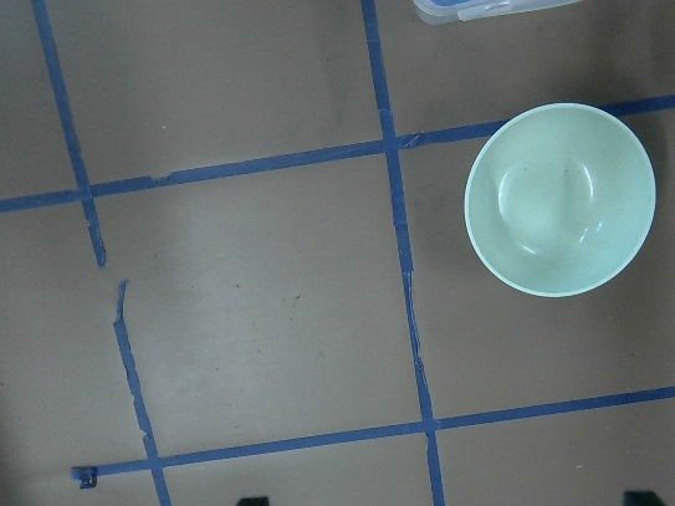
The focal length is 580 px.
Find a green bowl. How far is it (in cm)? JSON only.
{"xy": [560, 195], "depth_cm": 45.8}
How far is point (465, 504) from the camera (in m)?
0.52
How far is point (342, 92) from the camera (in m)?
0.45
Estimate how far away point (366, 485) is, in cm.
52.0
